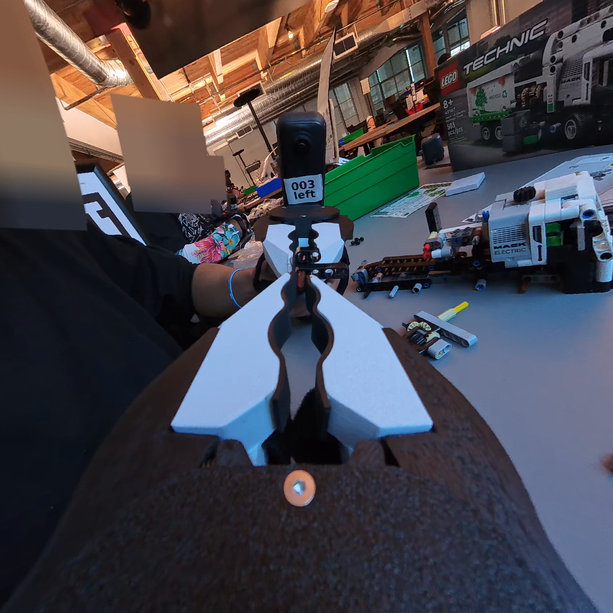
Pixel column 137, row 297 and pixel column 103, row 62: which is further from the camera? pixel column 103, row 62
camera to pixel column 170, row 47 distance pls around 301.3 centimeters
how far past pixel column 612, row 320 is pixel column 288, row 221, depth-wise around 8.5 centimeters
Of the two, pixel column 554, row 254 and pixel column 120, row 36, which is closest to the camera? pixel column 554, row 254
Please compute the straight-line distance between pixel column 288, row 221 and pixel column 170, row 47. around 427.3 centimeters
